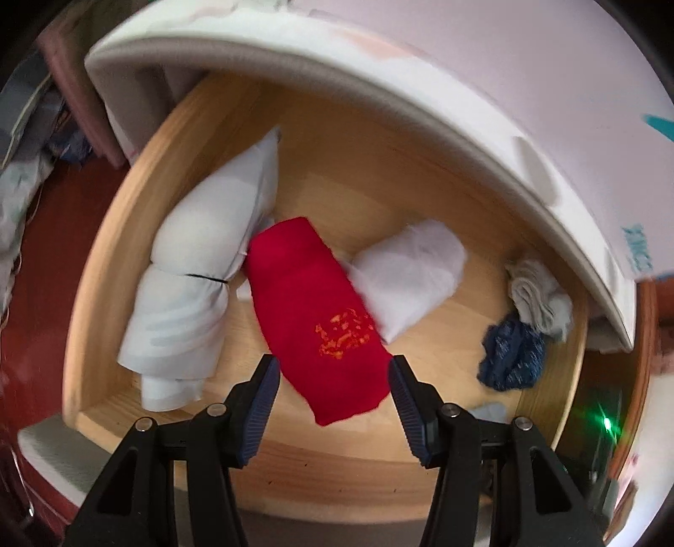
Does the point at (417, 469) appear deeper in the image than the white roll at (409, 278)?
yes
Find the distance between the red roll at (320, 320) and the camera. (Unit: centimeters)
The camera is 14.2 cm from the red roll at (320, 320).
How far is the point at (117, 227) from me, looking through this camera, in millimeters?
Its depth is about 94 mm.
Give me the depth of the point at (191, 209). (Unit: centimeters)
That's 12.6 cm.
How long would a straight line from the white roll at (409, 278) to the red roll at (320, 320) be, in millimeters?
roughly 64 mm
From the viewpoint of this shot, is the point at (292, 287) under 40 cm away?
yes
